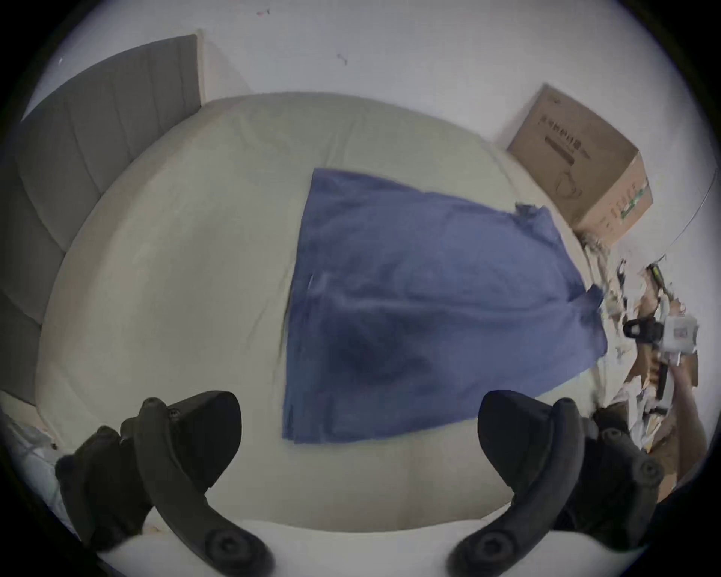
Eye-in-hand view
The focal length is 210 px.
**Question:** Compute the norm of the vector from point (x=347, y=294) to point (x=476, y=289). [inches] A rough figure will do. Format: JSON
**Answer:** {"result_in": 7}

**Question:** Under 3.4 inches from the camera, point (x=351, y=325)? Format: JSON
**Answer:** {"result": false}

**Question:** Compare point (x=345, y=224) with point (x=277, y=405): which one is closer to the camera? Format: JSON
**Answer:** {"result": "point (x=277, y=405)"}

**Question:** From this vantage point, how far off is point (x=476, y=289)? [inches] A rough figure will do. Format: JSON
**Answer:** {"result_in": 10}

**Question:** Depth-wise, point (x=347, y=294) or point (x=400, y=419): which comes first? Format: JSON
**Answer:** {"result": "point (x=400, y=419)"}

